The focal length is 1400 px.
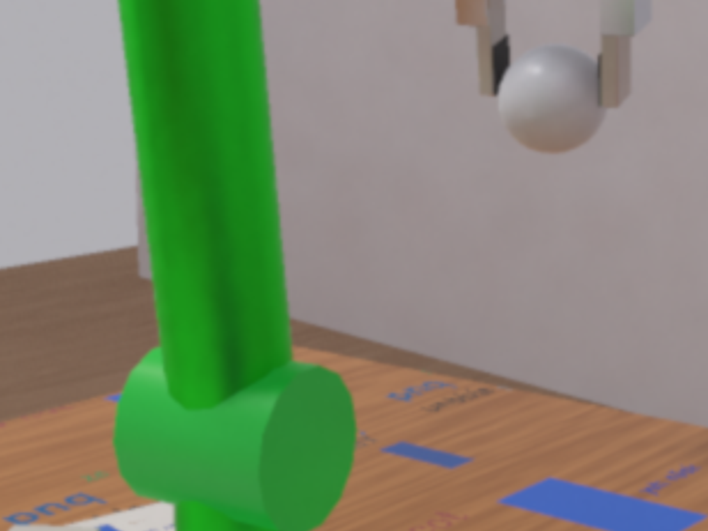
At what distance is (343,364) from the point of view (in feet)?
3.888

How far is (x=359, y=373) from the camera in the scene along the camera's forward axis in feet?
3.787

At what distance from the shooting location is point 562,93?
2.730ft

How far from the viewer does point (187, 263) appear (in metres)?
0.573

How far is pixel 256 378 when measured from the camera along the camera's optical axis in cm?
59.0

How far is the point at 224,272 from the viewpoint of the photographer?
1.880 ft

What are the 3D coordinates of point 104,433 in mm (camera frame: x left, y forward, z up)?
(177, 983, -119)

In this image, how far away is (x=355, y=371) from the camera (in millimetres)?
1162

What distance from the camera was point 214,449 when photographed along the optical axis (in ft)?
1.915

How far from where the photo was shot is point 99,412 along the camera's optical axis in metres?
1.035
